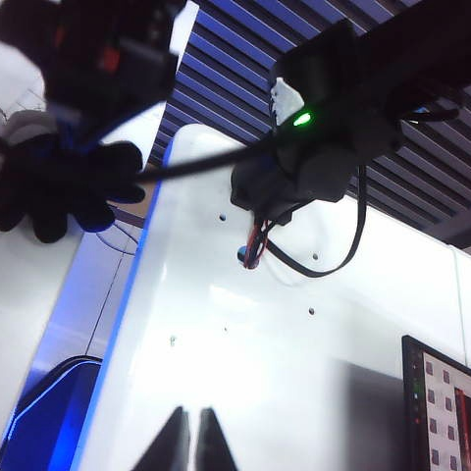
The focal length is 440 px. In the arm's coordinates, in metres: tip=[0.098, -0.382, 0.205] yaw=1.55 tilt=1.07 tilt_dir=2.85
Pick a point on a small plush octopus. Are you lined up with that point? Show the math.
Small plush octopus: at (54, 191)
Going straight down, the gripper lands at: (64, 449)
Offset right in the picture ≈ -0.038 m
Offset up in the picture ≈ 0.136 m
Picture right, in the arm's axes = (cos(yaw), sin(yaw)) = (cos(1.55), sin(1.55)) = (0.021, 1.000)
Picture up, in the arm's axes = (-sin(yaw), cos(yaw)) = (-1.000, 0.021)
Move = offset right · picture right + offset up · picture up = -0.038 · (0.021, 1.000) + 0.136 · (-1.000, 0.021) = (-0.137, -0.035) m
New position = tip + move = (0.098, -0.382) + (-0.137, -0.035) = (-0.039, -0.417) m
Distance to move = √((-0.137)² + (-0.035)²) = 0.141 m
Lined up (within 0.02 m)? 0.141 ≥ 0.02, so no
